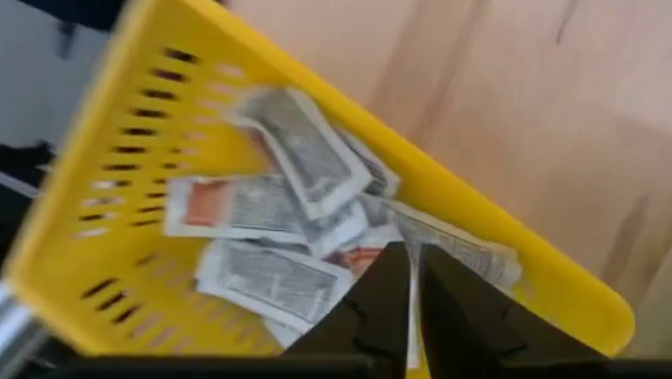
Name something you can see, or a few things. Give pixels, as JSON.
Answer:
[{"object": "yellow bin", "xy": [238, 43]}]

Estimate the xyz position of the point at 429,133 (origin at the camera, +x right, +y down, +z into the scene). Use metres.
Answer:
(0.035, -0.021, 0.165)

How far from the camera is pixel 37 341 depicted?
0.579 feet

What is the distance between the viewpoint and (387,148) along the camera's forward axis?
120 millimetres

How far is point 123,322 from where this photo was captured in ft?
0.521

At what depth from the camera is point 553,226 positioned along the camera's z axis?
0.157 metres

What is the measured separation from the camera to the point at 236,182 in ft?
0.565

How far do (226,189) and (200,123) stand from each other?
0.086ft

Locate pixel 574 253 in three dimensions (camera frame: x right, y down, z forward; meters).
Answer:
(0.088, 0.024, 0.157)

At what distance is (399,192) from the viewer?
0.525 feet

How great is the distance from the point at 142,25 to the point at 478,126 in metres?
0.111

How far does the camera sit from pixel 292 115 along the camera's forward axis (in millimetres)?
153

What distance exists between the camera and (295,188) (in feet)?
0.522

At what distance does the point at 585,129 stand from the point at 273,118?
0.109 meters

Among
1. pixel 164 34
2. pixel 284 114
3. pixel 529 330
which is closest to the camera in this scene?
pixel 529 330

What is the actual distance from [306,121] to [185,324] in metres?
0.090

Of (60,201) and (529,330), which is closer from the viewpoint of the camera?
(529,330)

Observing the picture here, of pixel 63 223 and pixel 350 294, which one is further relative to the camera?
pixel 63 223
